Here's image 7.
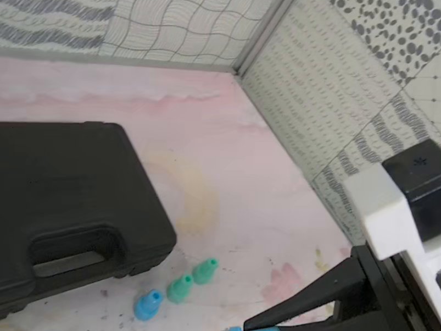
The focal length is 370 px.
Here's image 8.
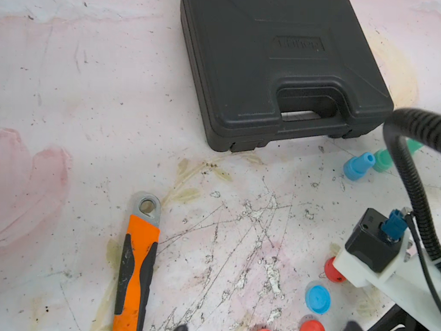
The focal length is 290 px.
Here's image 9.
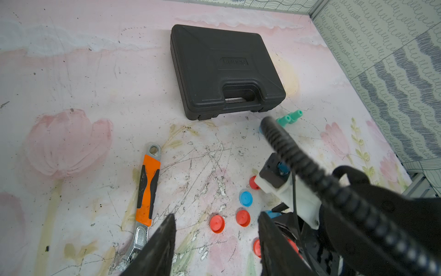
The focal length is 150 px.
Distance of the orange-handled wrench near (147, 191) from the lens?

Its depth is about 245 mm.

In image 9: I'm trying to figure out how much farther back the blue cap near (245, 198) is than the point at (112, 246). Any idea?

I'd say 86 mm.

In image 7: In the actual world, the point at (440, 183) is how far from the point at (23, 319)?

The distance is about 397 mm.

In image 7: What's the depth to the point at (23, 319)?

About 384 mm from the camera.

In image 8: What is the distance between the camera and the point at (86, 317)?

256 mm.

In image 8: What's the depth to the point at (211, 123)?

Around 290 mm.

